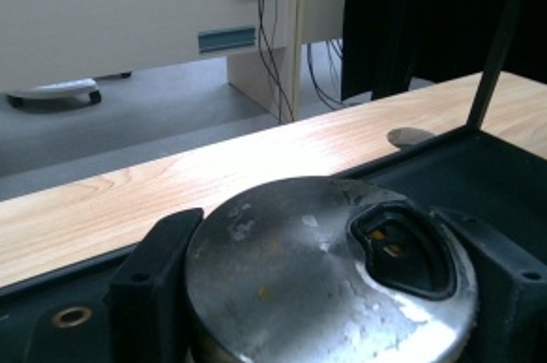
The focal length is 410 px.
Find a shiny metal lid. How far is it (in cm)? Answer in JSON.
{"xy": [330, 274], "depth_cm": 7.5}
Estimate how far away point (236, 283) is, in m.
0.074
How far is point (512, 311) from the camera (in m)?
0.071
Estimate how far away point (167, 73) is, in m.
2.371
